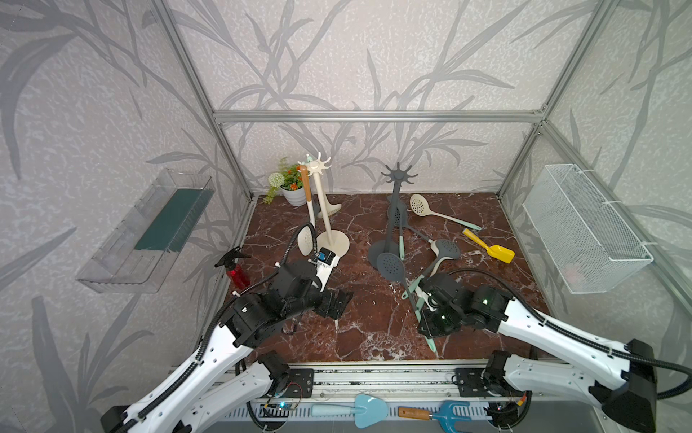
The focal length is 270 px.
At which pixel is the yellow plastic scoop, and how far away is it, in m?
(499, 253), 1.013 m
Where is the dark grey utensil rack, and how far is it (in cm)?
(398, 175), 72.0 cm
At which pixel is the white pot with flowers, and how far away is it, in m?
(287, 180), 1.078 m
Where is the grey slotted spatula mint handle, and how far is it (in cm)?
(399, 208), 111.4 cm
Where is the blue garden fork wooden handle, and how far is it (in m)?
(448, 408), 0.698 m
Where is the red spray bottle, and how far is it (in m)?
(236, 275), 0.883 m
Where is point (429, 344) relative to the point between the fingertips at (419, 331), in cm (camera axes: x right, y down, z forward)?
1.7, 1.8, -4.1
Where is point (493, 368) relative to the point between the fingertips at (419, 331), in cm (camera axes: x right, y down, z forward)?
16.8, 6.2, -7.4
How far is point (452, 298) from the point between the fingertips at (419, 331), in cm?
21.9
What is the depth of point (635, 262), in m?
0.596
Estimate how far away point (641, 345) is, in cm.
42.1
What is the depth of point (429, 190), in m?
1.276
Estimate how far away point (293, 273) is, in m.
0.486
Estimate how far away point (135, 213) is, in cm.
65.8
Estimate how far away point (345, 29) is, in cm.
77.3
